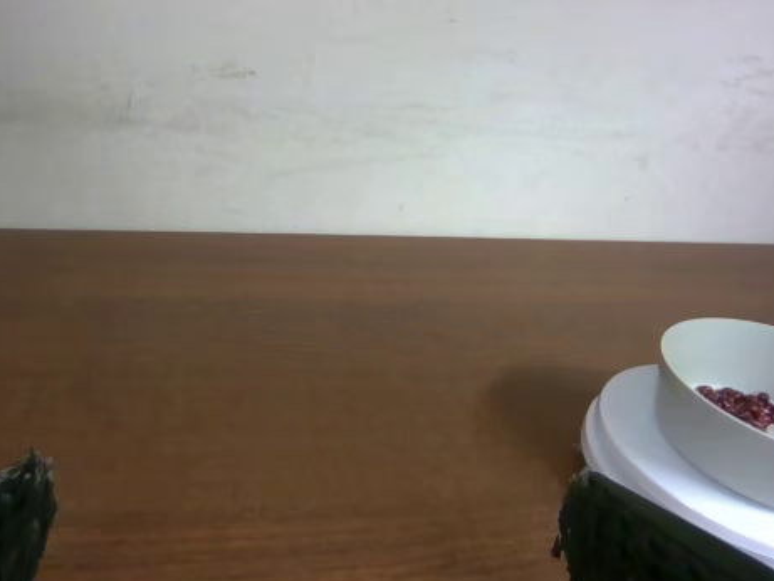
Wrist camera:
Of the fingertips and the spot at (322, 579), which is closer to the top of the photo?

The fingertips.

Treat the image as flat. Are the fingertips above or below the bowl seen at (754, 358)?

Below.

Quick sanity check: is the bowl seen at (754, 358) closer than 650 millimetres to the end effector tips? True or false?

True.

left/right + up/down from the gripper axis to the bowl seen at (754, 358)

Right 263 millimetres, then down 100 millimetres.

